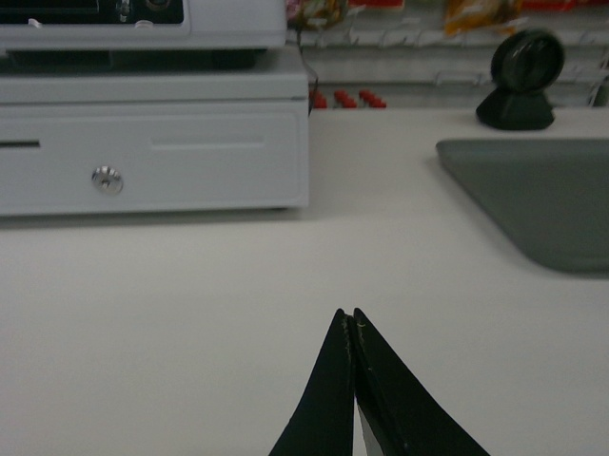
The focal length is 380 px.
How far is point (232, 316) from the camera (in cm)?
20.8
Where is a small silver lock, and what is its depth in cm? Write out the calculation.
Location: (107, 180)
Endpoints: (102, 192), (114, 168)
Apparent size = √((114 − 102)² + (192 − 168)²) = 27 px
True size ≈ 2.0 cm
Distance from the camera = focal length × true size ÷ apparent size = 380 × 2.0 ÷ 27 = 28.1 cm
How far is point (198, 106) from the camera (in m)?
0.252
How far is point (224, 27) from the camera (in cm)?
23.4
